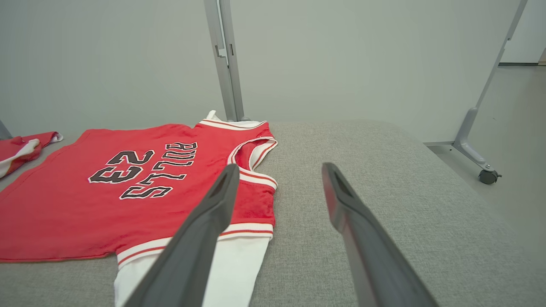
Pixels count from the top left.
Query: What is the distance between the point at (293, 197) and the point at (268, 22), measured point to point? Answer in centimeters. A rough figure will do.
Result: 59
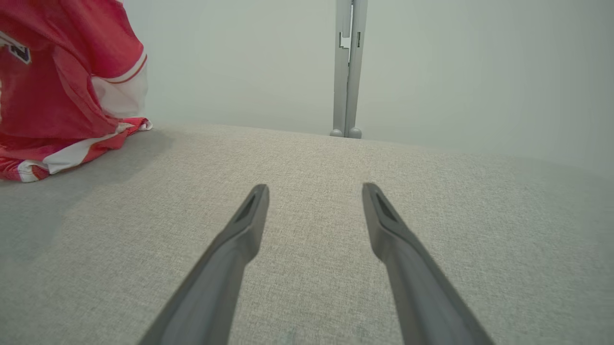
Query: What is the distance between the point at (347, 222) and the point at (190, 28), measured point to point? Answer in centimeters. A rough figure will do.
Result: 72
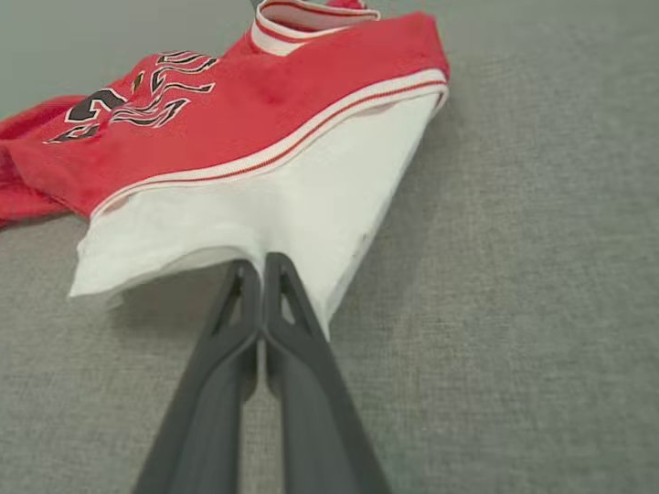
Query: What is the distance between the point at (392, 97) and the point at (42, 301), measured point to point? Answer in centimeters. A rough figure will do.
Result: 17
